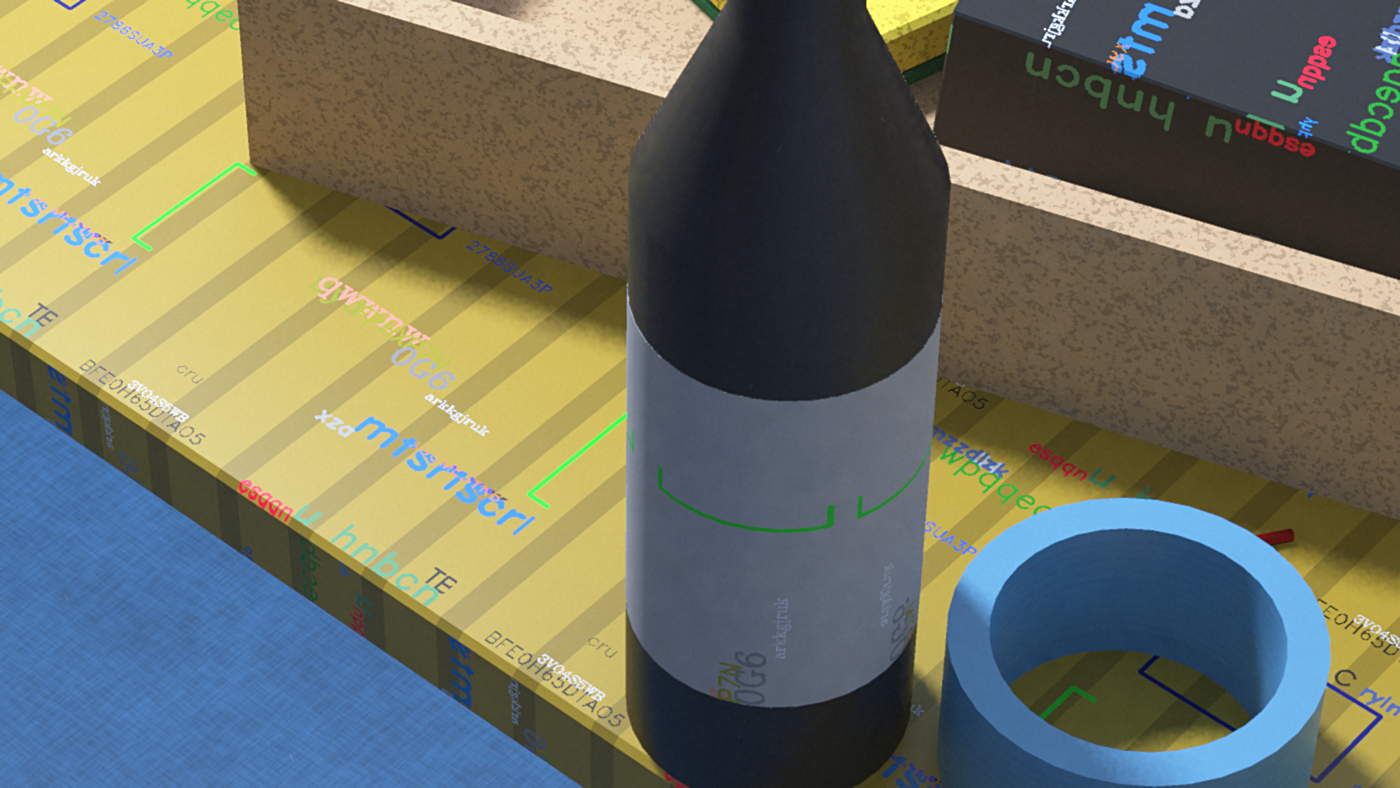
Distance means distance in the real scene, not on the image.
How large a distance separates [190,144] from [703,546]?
0.306 metres

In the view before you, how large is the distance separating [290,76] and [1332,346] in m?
0.315

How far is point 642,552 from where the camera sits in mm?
1089

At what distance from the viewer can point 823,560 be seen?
1063mm

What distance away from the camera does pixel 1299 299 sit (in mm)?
1163

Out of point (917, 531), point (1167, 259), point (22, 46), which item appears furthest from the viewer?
point (22, 46)

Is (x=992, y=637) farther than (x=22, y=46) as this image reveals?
No

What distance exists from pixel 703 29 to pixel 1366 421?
26.7 cm

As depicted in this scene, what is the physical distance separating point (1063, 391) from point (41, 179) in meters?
0.312

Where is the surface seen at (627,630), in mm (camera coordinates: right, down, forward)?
(-19, 61, 1127)

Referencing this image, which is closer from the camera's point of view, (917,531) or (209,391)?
(917,531)

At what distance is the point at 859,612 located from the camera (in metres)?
1.083

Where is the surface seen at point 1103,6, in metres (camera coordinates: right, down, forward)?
(0.116, -0.111, 1.251)

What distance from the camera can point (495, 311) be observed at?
4.120ft

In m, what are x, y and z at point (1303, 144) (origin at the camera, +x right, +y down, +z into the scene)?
(0.170, -0.070, 1.224)

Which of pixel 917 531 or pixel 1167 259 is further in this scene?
pixel 1167 259

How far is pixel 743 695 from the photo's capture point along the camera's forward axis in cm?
109.7

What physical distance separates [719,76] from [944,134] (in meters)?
0.299

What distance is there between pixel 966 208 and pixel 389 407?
0.570 feet

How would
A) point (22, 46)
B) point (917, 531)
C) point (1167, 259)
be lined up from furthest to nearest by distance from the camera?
1. point (22, 46)
2. point (1167, 259)
3. point (917, 531)

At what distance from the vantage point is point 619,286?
4.146 ft

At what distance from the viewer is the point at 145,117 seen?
131.2 cm

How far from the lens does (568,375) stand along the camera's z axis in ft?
4.061
